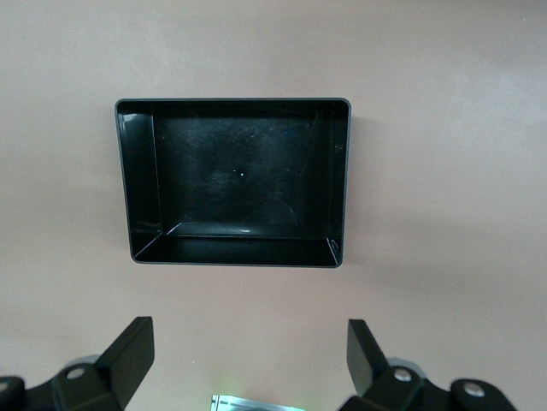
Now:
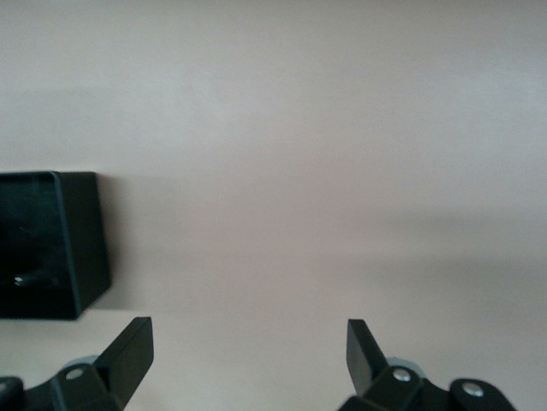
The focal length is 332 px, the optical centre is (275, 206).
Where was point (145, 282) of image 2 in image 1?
[73, 220]
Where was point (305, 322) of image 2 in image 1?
[228, 276]
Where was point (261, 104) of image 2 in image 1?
[207, 56]
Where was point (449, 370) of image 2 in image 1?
hidden
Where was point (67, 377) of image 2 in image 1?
on the gripper
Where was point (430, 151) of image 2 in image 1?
[362, 128]
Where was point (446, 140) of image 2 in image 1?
[378, 120]
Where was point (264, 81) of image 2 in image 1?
[213, 33]
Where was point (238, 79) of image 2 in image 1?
[188, 26]
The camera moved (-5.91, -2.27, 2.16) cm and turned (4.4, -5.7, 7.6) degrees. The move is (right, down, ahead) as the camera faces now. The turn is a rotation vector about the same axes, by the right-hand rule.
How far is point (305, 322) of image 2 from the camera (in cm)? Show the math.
Same point in image 1: (228, 276)
Lens distortion: small
With the camera's turn undone = (228, 276) rotated by (-4.4, 5.7, -7.6) degrees = (272, 306)
Disparity in x = 272 - 305 = -33 px
Pixels from centre = 272 - 275 = -3 px
Depth = (focal length × move right - pixels from centre × move ahead) / disparity = (332 × (-5.91) - (-3) × 2.16) / (-33) = (-1962.12 - (-6.48)) / (-33) = -1955.64 / (-33) = 59.3 cm
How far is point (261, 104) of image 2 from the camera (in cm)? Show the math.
Same point in image 1: (207, 56)
Lens distortion: small
With the camera's turn undone = (207, 56) rotated by (-4.4, 5.7, -7.6) degrees = (226, 96)
Disparity in x = 226 - 261 = -35 px
Pixels from centre = 226 - 275 = -49 px
Depth = (focal length × move right - pixels from centre × move ahead) / disparity = (332 × (-5.91) - (-49) × 2.16) / (-35) = (-1962.12 - (-105.84)) / (-35) = -1856.28 / (-35) = 53.0 cm
